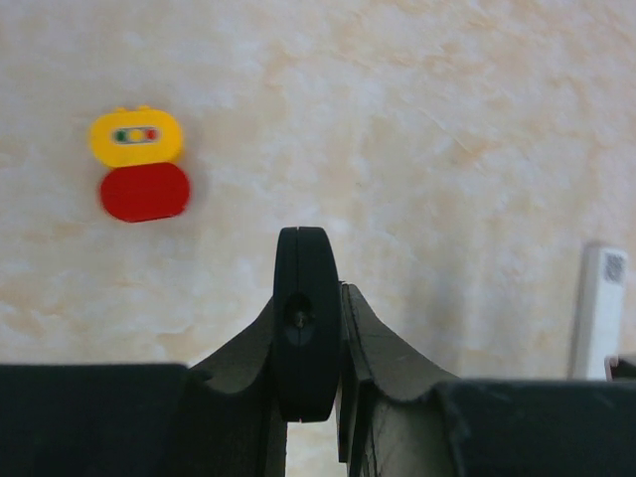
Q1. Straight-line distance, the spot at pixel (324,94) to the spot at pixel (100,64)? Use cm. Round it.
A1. 18 centimeters

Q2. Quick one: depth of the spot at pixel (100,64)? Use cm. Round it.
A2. 33 centimeters

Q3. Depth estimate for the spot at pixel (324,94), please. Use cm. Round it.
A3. 38 centimeters

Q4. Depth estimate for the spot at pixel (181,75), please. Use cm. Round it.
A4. 34 centimeters

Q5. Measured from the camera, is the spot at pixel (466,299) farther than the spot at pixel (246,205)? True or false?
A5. true

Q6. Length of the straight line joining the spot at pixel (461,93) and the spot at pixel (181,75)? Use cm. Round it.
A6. 26 centimeters

